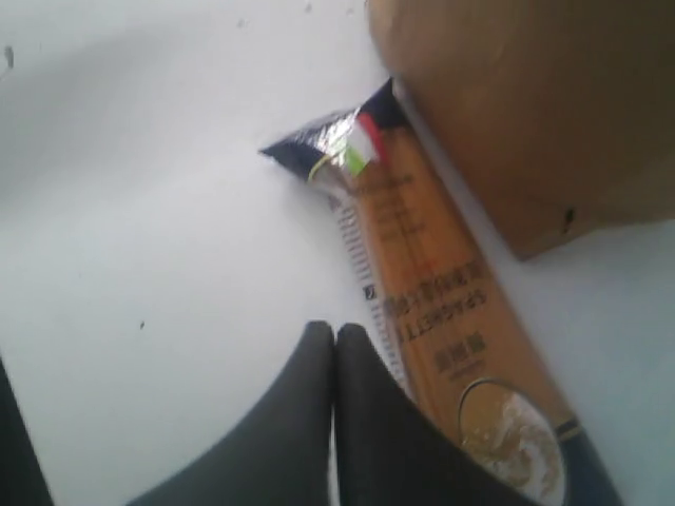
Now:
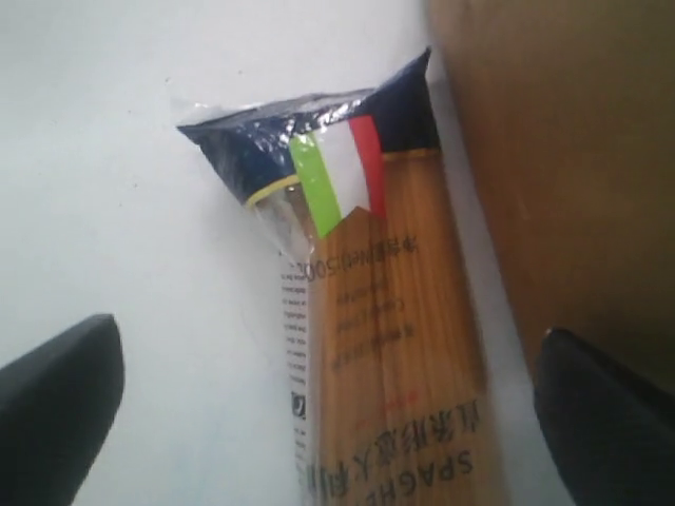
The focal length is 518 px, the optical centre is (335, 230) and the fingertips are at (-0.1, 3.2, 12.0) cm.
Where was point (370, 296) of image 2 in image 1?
[392, 207]
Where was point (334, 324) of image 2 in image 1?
[375, 220]
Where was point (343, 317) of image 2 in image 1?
[379, 217]
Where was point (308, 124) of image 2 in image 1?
[333, 126]
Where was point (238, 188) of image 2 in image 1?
[302, 171]
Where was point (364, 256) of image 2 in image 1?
[382, 185]
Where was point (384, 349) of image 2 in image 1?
[409, 235]
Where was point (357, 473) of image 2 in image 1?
[412, 301]
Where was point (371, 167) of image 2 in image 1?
[374, 138]
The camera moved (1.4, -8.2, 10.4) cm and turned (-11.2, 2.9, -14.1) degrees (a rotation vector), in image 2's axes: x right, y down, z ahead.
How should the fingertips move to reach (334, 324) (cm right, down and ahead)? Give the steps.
In image 1: (375, 220)
Lens distortion: small
Corrected for the turn = (375, 220) rotated by (11.2, -2.9, 14.1) degrees = (363, 125)
Shift in y = 125 − 324 = -199 px
Pixels from centre = 125 − 230 = -105 px
Depth = (focal length × move down − pixels from centre × move ahead) ÷ shift = (518 × (-8.2) − (-105) × 10.4) ÷ (-199) = (-4247.6 − (-1092)) ÷ (-199) = -3155.6 ÷ (-199) = 15.9 cm
Right of the camera = (x − centre x) × depth ÷ focal length = (334 − 335) × 15.9 ÷ 518 = 0.0 cm
Down from the camera = (y − centre y) × depth ÷ focal length = (324 − 230) × 15.9 ÷ 518 = 2.9 cm
From the fingertips = (right, down, depth) − fingertips = (0.0, 2.9, 15.9) − (-0.1, 3.2, 12.0) = (0.1, -0.3, 3.9) cm
Is that point where the fingertips would close? no
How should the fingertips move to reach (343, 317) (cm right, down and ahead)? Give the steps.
In image 1: (379, 217)
Lens distortion: small
Corrected for the turn = (379, 217) rotated by (11.2, -2.9, 14.1) degrees = (368, 123)
Shift in y = 123 − 317 = -194 px
Pixels from centre = 123 − 230 = -107 px
Depth = (focal length × move down − pixels from centre × move ahead) ÷ shift = (518 × (-8.2) − (-107) × 10.4) ÷ (-194) = (-4247.6 − (-1112.8)) ÷ (-194) = -3134.8 ÷ (-194) = 16.2 cm
Right of the camera = (x − centre x) × depth ÷ focal length = (343 − 335) × 16.2 ÷ 518 = 0.3 cm
Down from the camera = (y − centre y) × depth ÷ focal length = (317 − 230) × 16.2 ÷ 518 = 2.7 cm
From the fingertips = (right, down, depth) − fingertips = (0.3, 2.7, 16.2) − (-0.1, 3.2, 12.0) = (0.4, -0.5, 4.2) cm
Is that point where the fingertips would close? no
